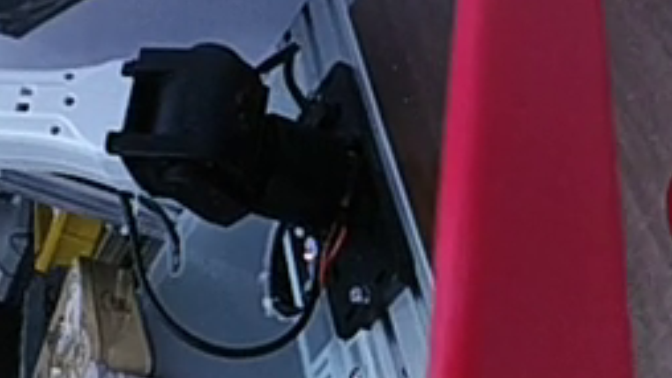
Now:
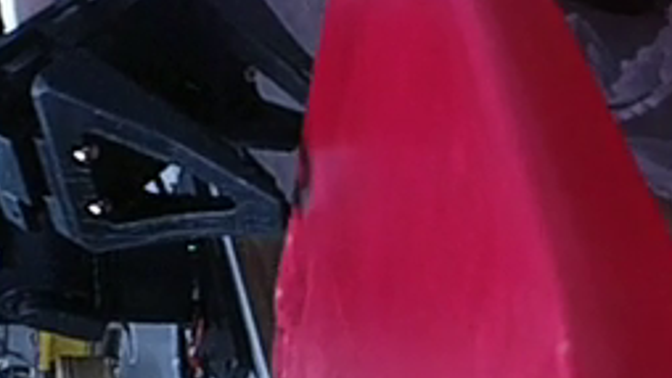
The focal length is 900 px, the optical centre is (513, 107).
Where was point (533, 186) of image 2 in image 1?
moved
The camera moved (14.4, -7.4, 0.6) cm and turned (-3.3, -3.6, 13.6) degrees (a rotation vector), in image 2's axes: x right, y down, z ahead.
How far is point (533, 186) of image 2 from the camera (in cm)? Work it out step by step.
Same point in image 1: it moved, so can't triangulate
Depth ≈ 8.2 cm
